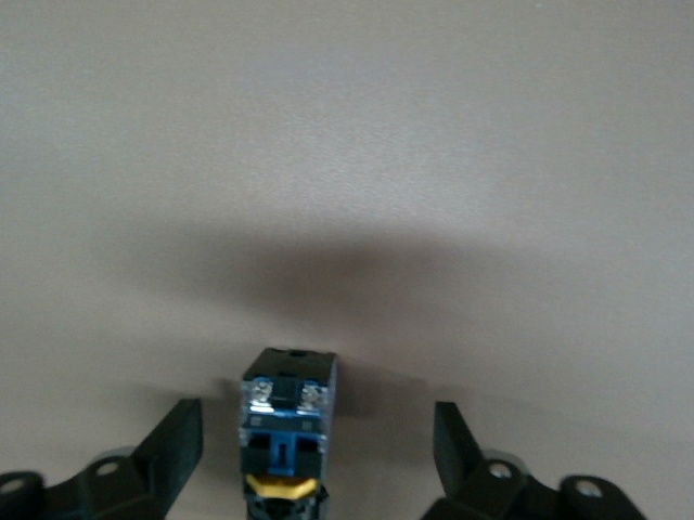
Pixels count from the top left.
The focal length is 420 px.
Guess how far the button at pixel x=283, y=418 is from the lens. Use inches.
around 5.6 in
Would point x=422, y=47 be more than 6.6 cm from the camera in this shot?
yes
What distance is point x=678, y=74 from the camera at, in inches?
around 6.1 in
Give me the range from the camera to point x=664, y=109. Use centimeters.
around 15.6 cm
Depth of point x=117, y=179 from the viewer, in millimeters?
around 166 mm
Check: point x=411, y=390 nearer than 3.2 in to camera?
no
